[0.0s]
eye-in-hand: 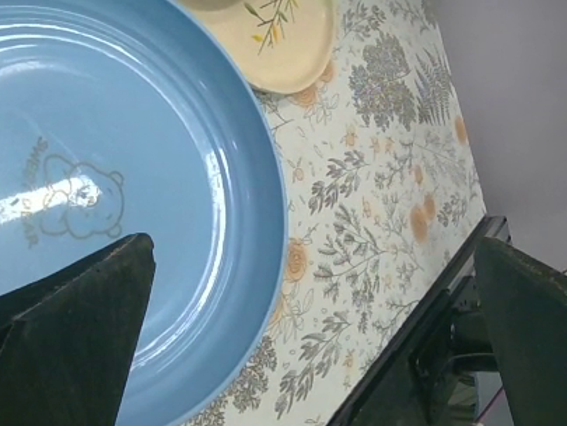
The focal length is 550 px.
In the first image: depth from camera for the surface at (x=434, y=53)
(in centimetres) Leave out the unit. 67.9
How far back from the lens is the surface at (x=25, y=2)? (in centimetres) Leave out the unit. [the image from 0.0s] 22.5
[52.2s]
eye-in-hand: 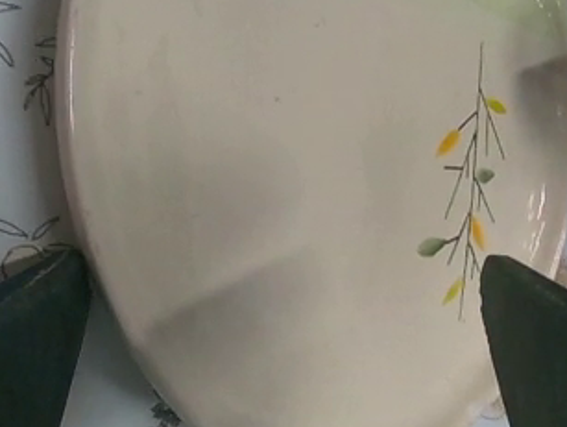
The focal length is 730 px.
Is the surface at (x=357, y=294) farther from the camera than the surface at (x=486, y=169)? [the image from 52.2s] no
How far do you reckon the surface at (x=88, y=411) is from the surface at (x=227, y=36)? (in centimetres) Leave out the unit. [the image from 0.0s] 27.6
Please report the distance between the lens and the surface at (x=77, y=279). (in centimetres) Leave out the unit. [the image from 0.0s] 10.9
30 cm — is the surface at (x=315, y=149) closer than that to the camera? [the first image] no
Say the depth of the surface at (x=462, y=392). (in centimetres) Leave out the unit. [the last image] 24.3
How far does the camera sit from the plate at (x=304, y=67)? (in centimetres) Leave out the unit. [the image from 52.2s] 18.8
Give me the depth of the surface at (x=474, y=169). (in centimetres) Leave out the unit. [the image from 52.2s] 24.2
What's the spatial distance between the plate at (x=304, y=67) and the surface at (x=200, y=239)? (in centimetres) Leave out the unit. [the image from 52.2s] 5.4
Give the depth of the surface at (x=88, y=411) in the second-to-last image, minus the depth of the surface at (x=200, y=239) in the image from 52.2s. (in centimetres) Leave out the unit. -5.5
